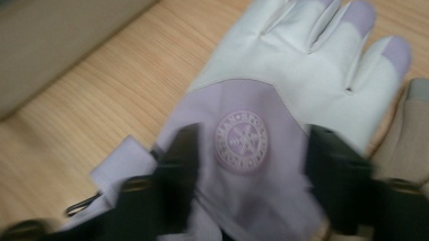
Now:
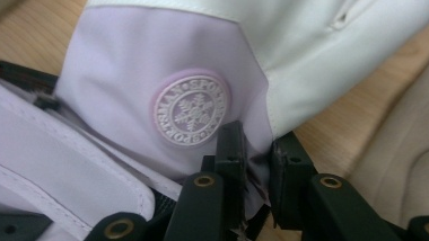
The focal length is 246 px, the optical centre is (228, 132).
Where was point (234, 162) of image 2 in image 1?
on the gripper
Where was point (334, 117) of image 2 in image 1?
hidden
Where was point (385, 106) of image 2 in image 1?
hidden
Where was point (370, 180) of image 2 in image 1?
hidden
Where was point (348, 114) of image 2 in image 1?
hidden
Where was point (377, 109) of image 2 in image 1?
hidden
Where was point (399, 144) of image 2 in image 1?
hidden
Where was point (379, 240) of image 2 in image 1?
on the gripper
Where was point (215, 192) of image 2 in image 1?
on the gripper
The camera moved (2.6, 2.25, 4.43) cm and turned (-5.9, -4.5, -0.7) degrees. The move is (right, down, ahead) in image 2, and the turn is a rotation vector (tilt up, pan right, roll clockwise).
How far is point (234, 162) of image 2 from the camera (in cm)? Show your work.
Same point in image 1: it moves with the camera, so can't triangulate
Estimated depth ≈ 7.4 cm
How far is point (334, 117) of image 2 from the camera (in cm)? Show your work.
Same point in image 1: hidden, so can't triangulate
Estimated depth ≈ 12.9 cm
